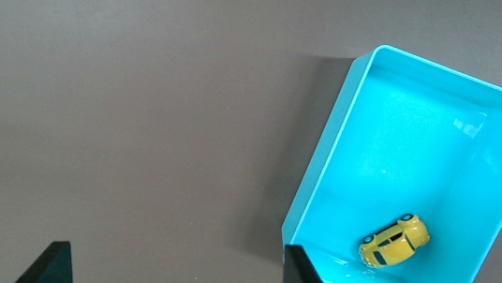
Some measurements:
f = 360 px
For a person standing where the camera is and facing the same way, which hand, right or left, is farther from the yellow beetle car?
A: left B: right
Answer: A
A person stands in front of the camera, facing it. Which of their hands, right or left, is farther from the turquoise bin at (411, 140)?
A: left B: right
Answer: B
